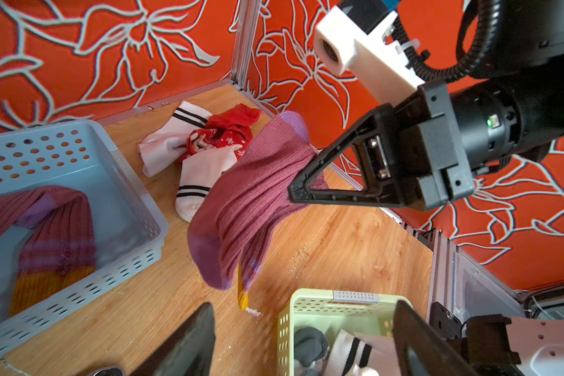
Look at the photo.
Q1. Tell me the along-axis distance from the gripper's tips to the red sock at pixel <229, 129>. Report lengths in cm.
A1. Around 41.0 cm forward.

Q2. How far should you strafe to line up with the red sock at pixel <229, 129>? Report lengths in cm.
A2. For the red sock at pixel <229, 129>: 15.6 cm left.

